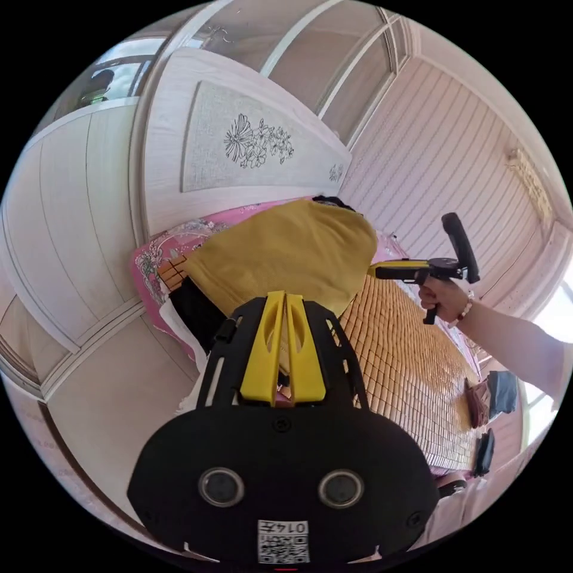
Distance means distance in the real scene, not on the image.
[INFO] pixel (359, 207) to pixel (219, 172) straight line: 67.5 inches.
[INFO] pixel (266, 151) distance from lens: 20.4 inches.
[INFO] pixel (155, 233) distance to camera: 15.0 inches.
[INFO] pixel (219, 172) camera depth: 17.1 inches.
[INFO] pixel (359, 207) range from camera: 65.9 inches.
